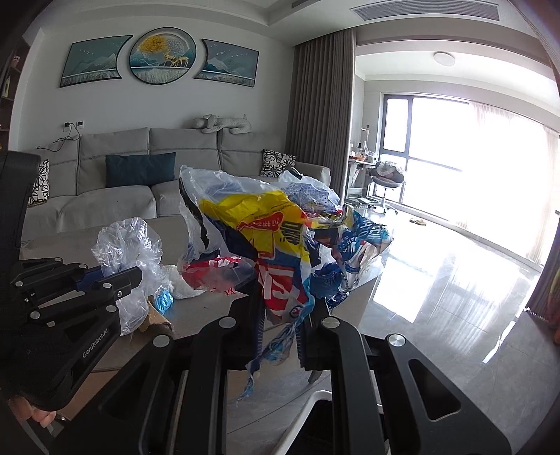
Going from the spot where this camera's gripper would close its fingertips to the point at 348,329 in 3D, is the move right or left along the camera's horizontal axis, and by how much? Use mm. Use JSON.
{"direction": "right", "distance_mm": 24}

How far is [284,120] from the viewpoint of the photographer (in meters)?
2.85

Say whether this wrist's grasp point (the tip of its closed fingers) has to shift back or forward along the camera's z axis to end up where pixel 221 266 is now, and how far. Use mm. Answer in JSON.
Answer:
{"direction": "back", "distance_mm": 31}

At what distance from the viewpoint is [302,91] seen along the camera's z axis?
2569 millimetres

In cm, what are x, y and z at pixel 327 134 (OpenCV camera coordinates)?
(58.6, -118.0, 240.3)

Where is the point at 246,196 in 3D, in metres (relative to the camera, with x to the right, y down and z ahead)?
(-0.014, -0.015, 0.094)

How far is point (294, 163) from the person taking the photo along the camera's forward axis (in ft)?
8.22

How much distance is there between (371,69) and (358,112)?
102.8cm

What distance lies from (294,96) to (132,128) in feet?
7.25

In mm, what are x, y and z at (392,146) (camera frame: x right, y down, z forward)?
(2270, -1700, 3672)

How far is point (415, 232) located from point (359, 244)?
293.4 cm

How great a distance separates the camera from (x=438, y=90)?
241.5 cm

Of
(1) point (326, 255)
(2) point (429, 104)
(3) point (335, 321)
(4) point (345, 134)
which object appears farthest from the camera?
(2) point (429, 104)

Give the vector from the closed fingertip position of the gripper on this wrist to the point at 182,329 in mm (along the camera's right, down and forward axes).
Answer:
(-167, 131, 189)

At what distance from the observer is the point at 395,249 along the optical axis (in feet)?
6.18

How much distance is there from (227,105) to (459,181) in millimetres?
3815

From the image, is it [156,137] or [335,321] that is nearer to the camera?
[335,321]

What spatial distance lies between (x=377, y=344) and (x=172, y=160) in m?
2.08

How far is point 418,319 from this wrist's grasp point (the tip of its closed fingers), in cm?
121.5

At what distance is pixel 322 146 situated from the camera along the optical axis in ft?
8.19

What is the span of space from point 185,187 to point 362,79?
5.10 m

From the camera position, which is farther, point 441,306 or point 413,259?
point 413,259

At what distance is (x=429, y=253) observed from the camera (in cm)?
183.1

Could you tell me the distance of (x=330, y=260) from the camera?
0.332 feet

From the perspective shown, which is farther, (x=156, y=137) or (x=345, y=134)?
(x=345, y=134)

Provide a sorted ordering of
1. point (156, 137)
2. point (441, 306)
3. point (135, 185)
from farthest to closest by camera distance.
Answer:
1. point (156, 137)
2. point (135, 185)
3. point (441, 306)

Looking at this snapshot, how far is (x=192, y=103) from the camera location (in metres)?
2.03
